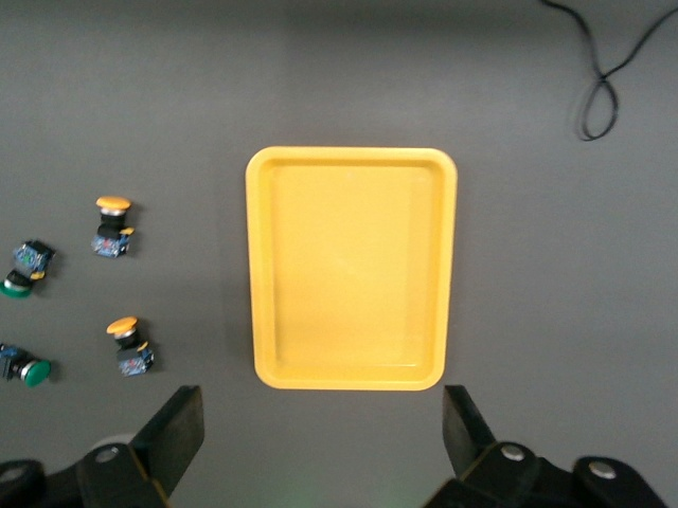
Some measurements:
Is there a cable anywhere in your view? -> Yes, a black cable with a loop in it lies at the top right.
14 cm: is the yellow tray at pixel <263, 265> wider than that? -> yes
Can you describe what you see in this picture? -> A yellow tray sits on a grey surface with four small electronic parts with orange or green caps to its left, a black cable at the top right, and two black gripper parts at the bottom.
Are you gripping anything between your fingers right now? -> No, nothing is held.
